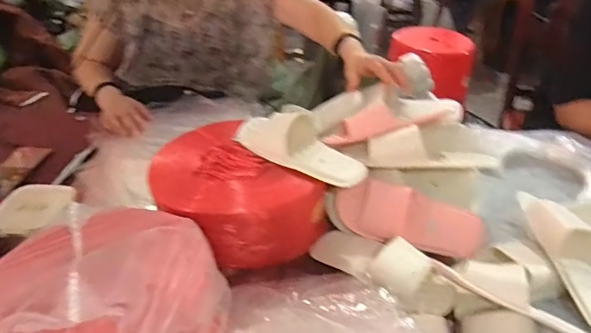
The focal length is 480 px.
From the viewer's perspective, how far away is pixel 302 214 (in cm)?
75.2

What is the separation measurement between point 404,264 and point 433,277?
0.060m

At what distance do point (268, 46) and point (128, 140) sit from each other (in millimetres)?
453

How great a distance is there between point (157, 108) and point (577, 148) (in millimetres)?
891

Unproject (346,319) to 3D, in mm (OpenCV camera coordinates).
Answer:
(63, 187, 580)

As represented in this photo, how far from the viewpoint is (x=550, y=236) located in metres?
0.657

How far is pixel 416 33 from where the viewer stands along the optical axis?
1360mm

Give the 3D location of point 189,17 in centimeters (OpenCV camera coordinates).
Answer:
(-25.0, -35.4, 115.8)

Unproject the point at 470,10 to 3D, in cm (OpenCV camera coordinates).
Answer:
(86.2, -76.4, 233.5)

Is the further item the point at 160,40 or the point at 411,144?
the point at 160,40

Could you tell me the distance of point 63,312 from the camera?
18.04 inches

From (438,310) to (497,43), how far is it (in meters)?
2.110

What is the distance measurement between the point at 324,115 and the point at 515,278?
46.7 cm

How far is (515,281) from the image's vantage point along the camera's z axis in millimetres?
577

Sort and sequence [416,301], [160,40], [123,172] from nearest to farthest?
1. [416,301]
2. [123,172]
3. [160,40]

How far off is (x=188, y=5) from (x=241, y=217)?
63.3 cm

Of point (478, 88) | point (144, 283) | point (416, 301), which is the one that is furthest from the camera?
point (478, 88)

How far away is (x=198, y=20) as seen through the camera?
3.847 ft

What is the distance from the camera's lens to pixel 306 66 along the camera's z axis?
1.418m

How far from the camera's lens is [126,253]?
1.839 feet

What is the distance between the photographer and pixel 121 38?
3.696 ft

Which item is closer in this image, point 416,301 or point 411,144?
point 416,301
